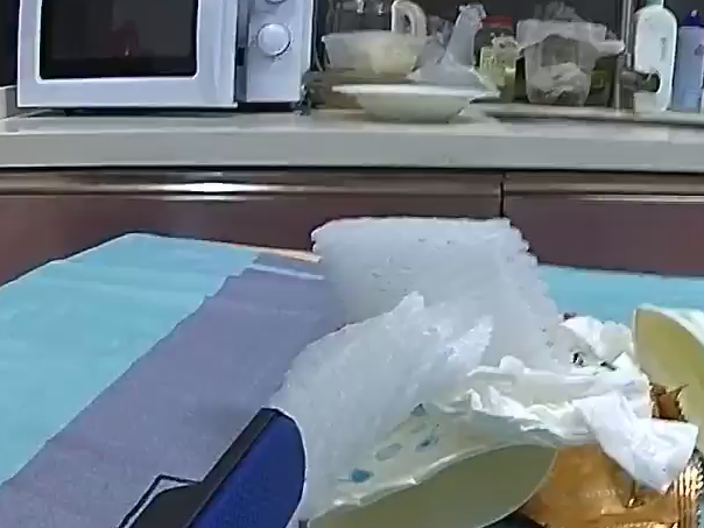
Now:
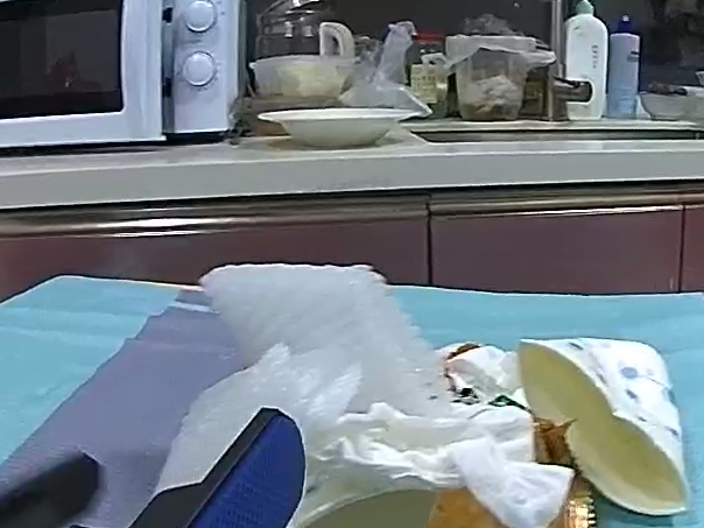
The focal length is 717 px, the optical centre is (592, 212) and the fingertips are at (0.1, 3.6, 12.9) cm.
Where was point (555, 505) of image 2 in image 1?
[681, 460]
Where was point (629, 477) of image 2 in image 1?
out of view
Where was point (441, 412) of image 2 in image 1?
[564, 370]
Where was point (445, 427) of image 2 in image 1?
[573, 383]
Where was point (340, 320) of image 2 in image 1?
[475, 273]
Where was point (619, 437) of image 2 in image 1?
out of view
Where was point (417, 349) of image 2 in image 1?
[545, 307]
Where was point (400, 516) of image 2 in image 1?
[516, 473]
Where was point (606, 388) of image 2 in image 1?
out of view
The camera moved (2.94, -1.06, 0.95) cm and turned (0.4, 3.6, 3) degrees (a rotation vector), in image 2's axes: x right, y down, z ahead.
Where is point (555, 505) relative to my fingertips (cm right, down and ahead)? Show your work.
Same point in image 1: (681, 460)
Lens distortion: large, but it mostly cancels out here
With the camera's turn undone = (681, 460) rotated by (-0.4, -3.6, -3) degrees = (649, 460)
Shift in x = 649 - 555 = 94 px
Pixels from centre = 649 - 592 = 57 px
Depth = (focal length * move right - pixels from centre * move ahead) / shift = (717 * 2.94 - 57 * 0.95) / 94 = (2107.98 - 54.15) / 94 = 2053.83 / 94 = 21.8 cm
Right of the camera ~ -1.2 cm
Down from the camera ~ 9.5 cm
Offset = (right, down, depth) - fingertips = (-1.2, 9.5, 21.8) - (0.1, 3.6, 12.9) = (-1.3, 5.9, 8.9) cm
Would the fingertips close on that exact spot? no
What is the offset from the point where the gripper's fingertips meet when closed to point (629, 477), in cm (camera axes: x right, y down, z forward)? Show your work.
Same point in image 1: out of view, so can't triangulate
Estimated depth ~ 27.6 cm
Right of the camera ~ 1.5 cm
Down from the camera ~ 10.7 cm
Offset = (right, down, depth) - fingertips = (1.5, 10.7, 27.6) - (0.1, 3.6, 12.9) = (1.4, 7.1, 14.7) cm
Would the fingertips close on that exact spot? no
